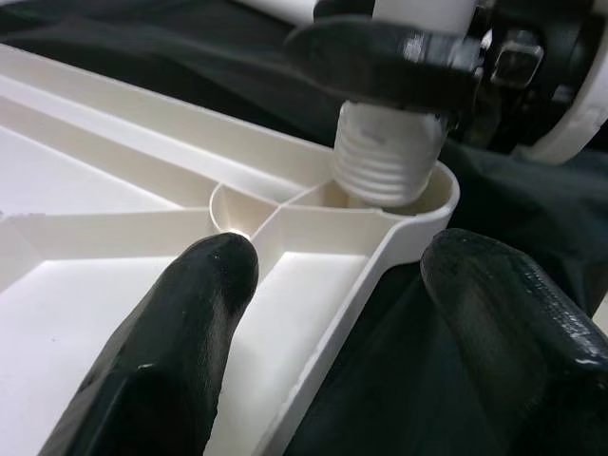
- Estimate the camera's range to the surface at (196, 196).
a) 37.8 centimeters
b) 20.3 centimeters
- b
- How far does the camera sit from the surface at (467, 358)?
a) 3.1 centimeters
b) 7.8 centimeters
c) 4.9 centimeters
- b
- The surface at (393, 243) vs the surface at (47, 128), which is nearer the lens?
a) the surface at (47, 128)
b) the surface at (393, 243)
- b
